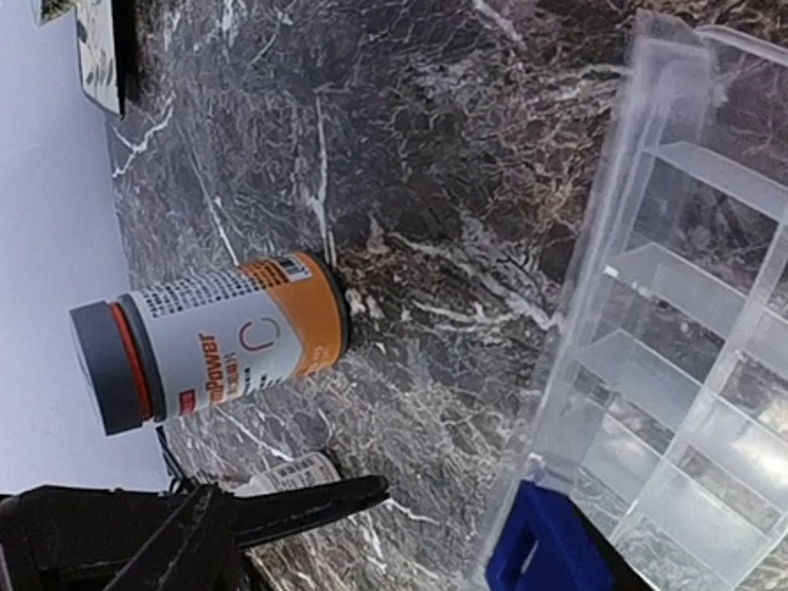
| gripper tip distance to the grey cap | 0.139 m |
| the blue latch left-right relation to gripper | right |
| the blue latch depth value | 0.070 m |
